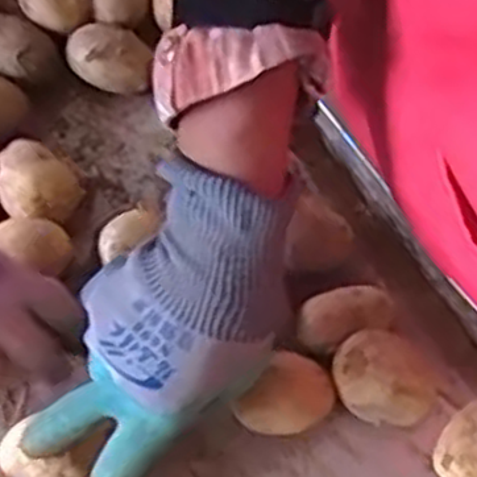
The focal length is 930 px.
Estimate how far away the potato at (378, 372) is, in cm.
52.9
